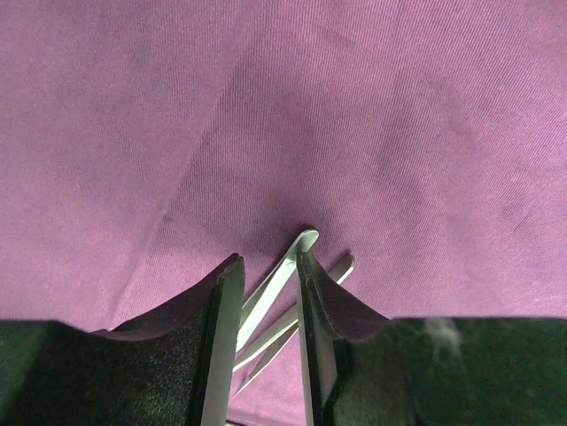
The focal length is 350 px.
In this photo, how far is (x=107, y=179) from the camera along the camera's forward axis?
5.27 inches

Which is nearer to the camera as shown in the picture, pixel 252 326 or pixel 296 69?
pixel 296 69

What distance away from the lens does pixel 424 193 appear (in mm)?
133

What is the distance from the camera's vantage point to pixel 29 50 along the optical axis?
0.352 feet

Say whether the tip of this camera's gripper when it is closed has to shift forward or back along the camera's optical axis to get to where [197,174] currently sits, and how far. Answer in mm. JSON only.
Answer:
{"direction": "back", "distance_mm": 18}

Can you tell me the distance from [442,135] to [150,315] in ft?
0.352

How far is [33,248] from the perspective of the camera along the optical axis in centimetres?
15.5

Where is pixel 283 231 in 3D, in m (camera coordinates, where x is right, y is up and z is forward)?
(-0.001, -0.006, 0.146)

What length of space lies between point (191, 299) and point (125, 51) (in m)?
0.079

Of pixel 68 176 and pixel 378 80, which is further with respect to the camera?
pixel 68 176

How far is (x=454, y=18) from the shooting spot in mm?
99

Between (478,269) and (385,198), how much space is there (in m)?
0.060

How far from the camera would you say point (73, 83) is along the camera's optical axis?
0.113 m

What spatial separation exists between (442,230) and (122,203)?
13.1 cm

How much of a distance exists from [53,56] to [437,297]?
7.10 inches

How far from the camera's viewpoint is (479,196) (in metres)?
0.134

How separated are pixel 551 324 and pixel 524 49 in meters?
0.103

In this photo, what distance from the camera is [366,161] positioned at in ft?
0.416

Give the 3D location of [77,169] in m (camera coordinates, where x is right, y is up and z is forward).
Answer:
(-0.080, 0.018, 0.132)

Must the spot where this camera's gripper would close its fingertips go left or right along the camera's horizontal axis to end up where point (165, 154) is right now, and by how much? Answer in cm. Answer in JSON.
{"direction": "left", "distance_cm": 3.7}

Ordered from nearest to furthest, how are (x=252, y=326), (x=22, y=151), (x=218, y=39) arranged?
(x=218, y=39) < (x=22, y=151) < (x=252, y=326)

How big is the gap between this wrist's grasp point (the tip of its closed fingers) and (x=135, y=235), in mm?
59

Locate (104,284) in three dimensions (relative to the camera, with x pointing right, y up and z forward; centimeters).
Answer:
(-8.9, -3.2, 16.7)

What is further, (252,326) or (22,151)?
(252,326)

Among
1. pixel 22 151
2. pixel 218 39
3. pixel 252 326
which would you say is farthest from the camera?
pixel 252 326

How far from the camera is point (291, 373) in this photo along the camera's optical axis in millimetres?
207

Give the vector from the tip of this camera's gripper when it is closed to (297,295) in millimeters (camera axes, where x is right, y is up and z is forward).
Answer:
(12, -16, 4)
